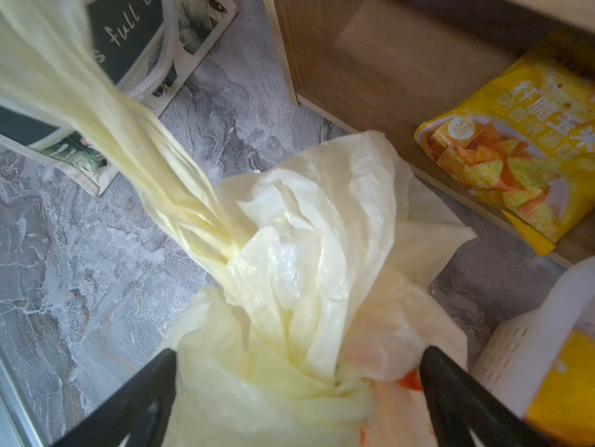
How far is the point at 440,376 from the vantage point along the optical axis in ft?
0.271

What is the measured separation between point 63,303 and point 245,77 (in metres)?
0.324

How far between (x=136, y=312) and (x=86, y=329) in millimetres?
61

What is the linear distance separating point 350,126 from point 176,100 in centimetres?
22.4

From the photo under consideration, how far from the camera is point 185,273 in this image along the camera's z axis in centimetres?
26.8

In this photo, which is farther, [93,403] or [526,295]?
[93,403]

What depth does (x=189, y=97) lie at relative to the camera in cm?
31.4

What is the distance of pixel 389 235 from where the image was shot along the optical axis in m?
0.082

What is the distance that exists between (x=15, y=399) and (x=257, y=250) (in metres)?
0.385

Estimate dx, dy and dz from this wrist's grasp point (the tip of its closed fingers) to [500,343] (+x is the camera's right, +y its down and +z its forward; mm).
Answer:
(145, 31, 83)

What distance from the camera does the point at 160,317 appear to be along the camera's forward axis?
26.3cm

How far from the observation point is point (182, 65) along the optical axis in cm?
32.4

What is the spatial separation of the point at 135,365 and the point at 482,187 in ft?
1.177

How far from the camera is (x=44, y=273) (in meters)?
0.299

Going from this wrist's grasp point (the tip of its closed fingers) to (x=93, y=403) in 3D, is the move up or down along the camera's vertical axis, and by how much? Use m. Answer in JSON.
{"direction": "down", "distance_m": 0.123}

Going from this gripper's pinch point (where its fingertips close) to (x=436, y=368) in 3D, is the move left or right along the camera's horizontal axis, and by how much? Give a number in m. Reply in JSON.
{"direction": "right", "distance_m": 0.048}

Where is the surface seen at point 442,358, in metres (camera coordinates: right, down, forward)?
(0.049, 0.042, 0.084)

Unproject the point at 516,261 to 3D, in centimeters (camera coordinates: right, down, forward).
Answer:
(19.2, 3.1, 21.9)

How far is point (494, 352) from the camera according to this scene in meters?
0.179

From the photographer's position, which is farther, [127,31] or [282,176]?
[127,31]

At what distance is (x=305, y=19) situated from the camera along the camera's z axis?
0.215 m

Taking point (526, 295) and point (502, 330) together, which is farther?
point (526, 295)

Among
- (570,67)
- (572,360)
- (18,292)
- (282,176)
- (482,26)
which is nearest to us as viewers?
(282,176)

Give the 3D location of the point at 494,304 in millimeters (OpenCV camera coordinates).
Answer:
(170, 65, 215)

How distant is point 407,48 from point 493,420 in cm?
29.5

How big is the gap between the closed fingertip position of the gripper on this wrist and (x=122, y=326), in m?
0.259

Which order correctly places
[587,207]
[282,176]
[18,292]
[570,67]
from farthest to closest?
[18,292], [570,67], [587,207], [282,176]
